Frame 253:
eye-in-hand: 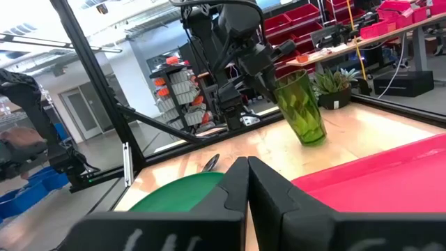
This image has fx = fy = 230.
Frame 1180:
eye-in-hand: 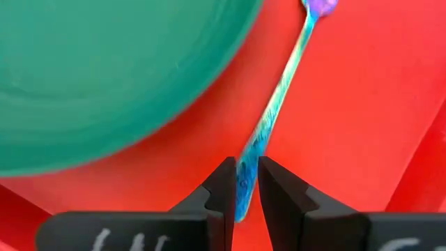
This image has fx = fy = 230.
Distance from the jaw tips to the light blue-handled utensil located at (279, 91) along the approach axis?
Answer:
About 41 mm.
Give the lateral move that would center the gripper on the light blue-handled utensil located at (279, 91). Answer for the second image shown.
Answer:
Right by 24 mm.
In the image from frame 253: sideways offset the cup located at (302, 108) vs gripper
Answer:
Right by 161 mm.
